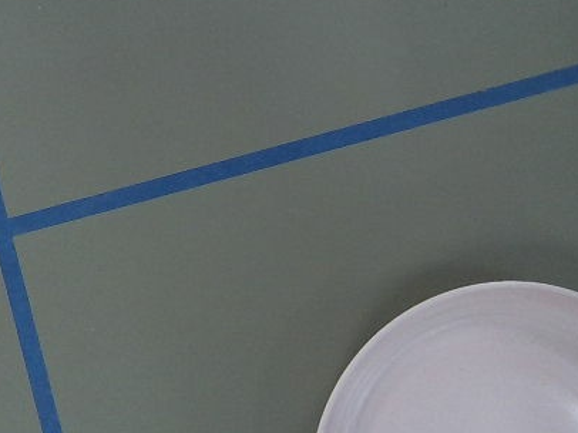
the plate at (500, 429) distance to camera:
0.357 m
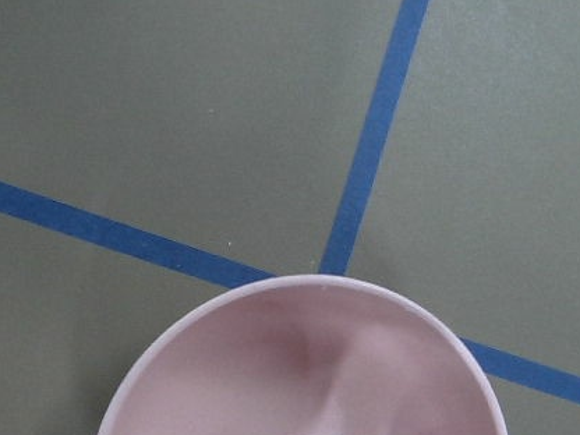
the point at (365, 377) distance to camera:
0.225 m
